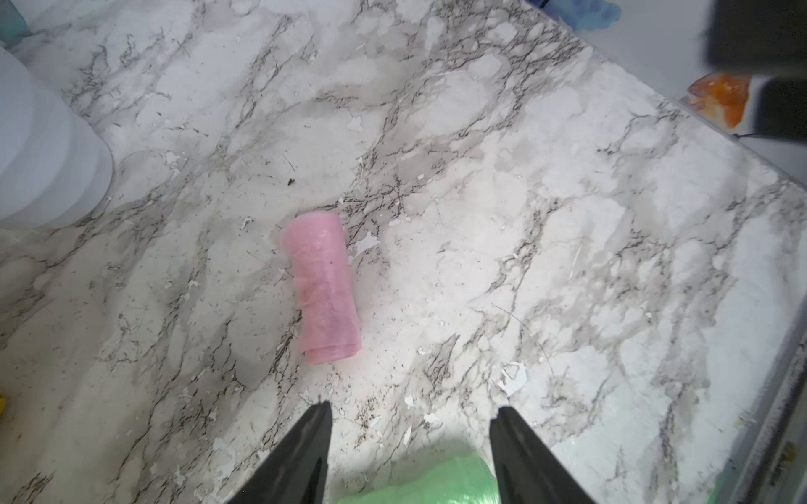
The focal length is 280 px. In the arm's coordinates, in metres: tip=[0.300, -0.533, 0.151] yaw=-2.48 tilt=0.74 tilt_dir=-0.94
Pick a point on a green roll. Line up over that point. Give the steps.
Green roll: pixel (437, 480)
Where the gripper would land: (402, 373)
Error right in the picture ≈ 0.023 m
Error up in the picture ≈ -0.062 m
Picture right, in the arm's axes = (cos(yaw), sin(yaw)) = (cos(-2.48), sin(-2.48)) = (-0.789, -0.614)
Picture up, in the arm's axes = (-sin(yaw), cos(yaw)) = (0.614, -0.789)
Move = error right × picture right + error up × picture up = 0.023 × (-0.789, -0.614) + (-0.062) × (0.614, -0.789) = (-0.056, 0.035) m
Target = tip + move = (0.300, -0.533) + (-0.056, 0.035) = (0.244, -0.498) m
Length of the move = √((-0.056)² + 0.035²) = 0.066 m
Lined up before moving (within 0.02 m)? 0.066 ≥ 0.02, so no
